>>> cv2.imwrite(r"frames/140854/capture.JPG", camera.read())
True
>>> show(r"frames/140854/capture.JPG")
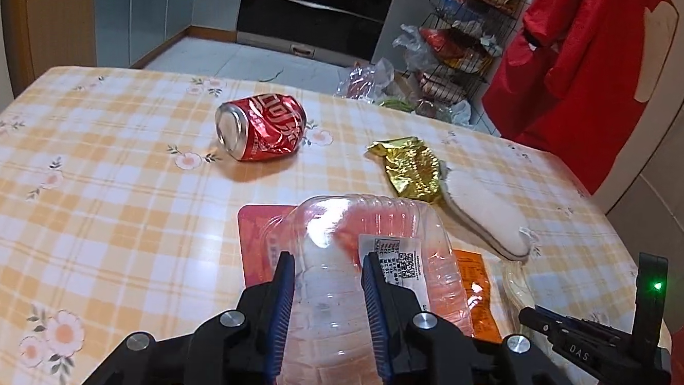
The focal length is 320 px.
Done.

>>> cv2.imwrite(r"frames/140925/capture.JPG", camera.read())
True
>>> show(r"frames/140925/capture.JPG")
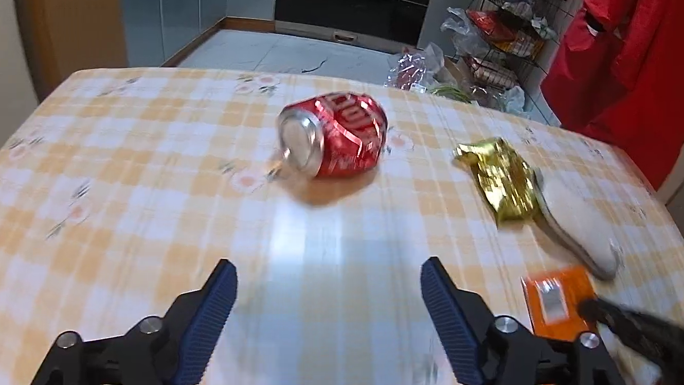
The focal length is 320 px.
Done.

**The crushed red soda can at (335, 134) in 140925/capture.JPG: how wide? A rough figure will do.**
105 mm

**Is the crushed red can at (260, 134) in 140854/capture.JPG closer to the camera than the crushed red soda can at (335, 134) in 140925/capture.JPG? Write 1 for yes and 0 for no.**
0

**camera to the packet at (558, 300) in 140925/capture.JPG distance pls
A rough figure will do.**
214 mm

